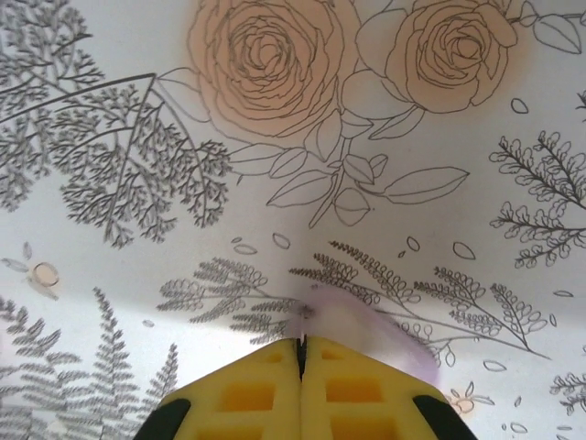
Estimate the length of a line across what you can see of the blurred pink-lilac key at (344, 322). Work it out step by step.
Real size ≈ 4.1 cm
Edges: (294, 305), (429, 351)
Size in pixels = sqrt((429 - 294)^2 + (351 - 305)^2) = 143 px
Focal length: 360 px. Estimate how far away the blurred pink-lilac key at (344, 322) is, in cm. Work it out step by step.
Depth = focal length * real size / size in pixels = 360 * 4.1 / 143 = 10.3 cm
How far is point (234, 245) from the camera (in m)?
0.098
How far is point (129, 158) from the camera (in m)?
0.094
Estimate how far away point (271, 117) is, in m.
0.088
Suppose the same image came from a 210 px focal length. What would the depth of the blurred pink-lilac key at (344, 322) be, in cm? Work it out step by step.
Depth = focal length * real size / size in pixels = 210 * 4.1 / 143 = 6.0 cm
